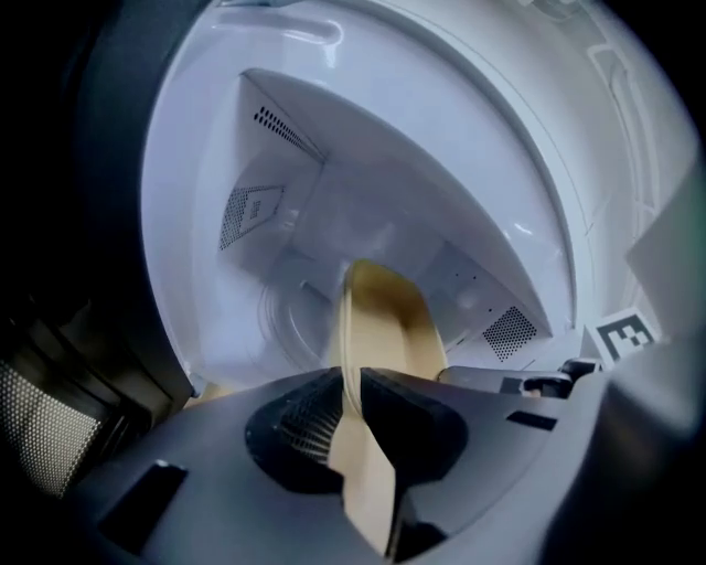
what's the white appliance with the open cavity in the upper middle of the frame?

It looks like an open microwave oven.

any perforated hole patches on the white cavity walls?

Yes, there are.

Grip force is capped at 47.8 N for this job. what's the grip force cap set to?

The grip force cap is 47.8 N.

Distance of the surface at (226,219) from the lens?

11.4 cm

i need the depth for the tan food container at (386,320)

20.6 cm

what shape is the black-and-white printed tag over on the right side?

The tag is square.

